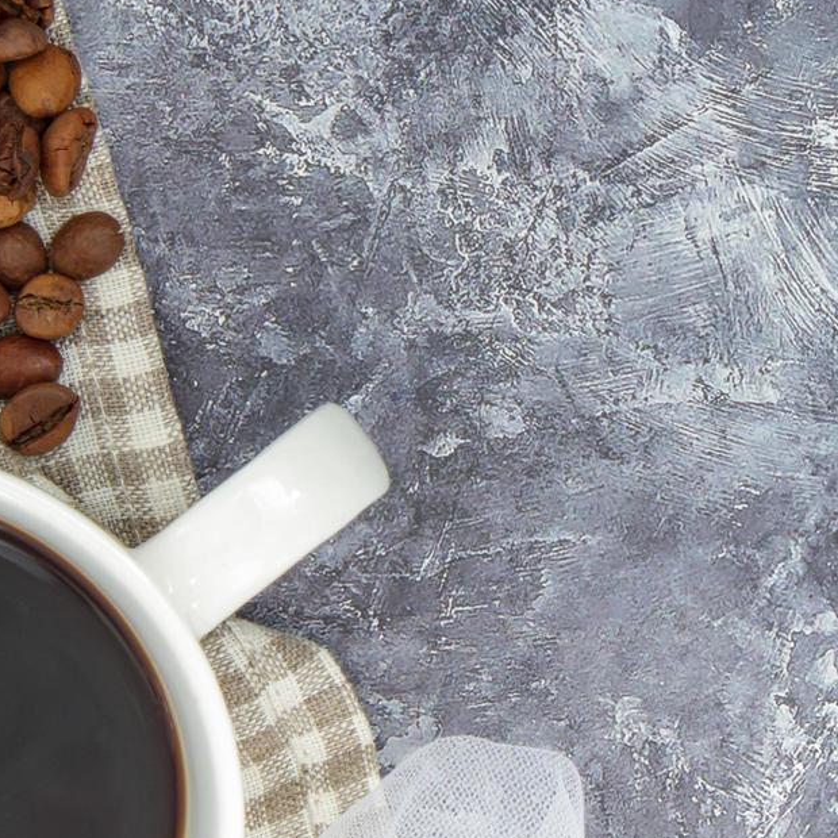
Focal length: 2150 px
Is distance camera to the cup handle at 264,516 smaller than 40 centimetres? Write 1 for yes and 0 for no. 1
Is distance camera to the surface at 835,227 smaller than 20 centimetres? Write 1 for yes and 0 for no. 0
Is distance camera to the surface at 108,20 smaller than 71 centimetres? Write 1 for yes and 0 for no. 1
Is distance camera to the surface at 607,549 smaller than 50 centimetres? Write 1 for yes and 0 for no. 1
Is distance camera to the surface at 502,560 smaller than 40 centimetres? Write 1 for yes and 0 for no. 1
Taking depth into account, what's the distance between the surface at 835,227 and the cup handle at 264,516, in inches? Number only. 5.2
